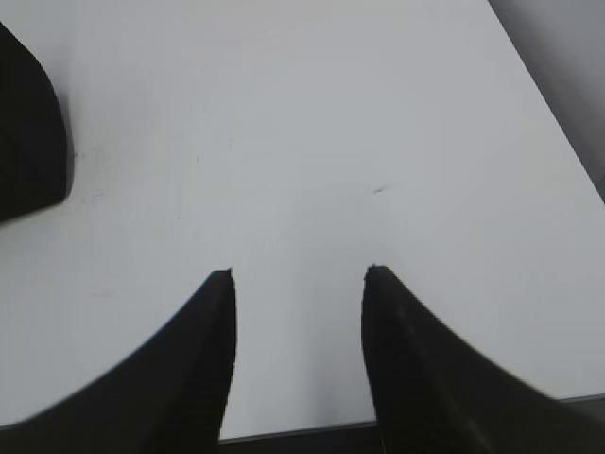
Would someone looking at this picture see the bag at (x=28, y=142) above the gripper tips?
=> Yes.
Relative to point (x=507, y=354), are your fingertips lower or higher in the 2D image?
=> Higher.
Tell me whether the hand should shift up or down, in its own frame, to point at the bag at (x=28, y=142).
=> Down.
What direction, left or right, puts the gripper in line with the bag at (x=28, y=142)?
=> Left.
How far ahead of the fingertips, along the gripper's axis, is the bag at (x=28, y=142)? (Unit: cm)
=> Approximately 25.2 cm.
